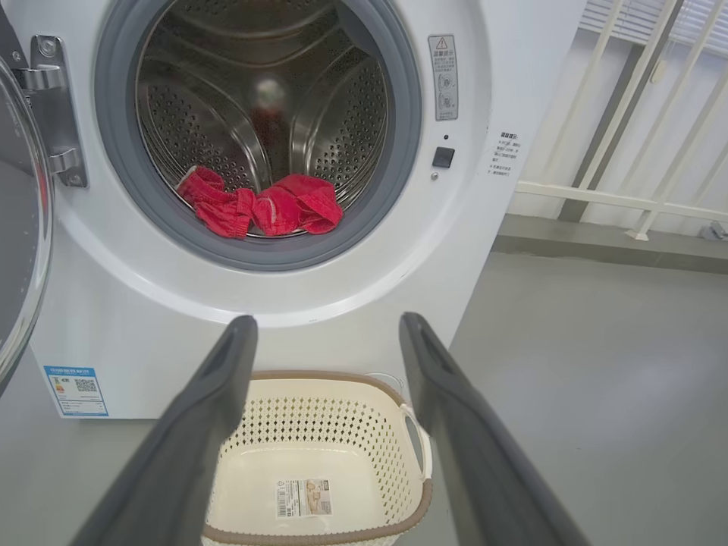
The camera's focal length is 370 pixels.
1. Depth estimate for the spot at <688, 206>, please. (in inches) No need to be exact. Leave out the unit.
63
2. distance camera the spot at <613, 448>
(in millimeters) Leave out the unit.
727
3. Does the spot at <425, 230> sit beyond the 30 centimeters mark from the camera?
Yes
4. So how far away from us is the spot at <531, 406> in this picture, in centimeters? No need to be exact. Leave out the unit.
78
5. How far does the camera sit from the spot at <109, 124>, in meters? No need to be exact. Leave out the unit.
0.34
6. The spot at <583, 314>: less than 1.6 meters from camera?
Yes
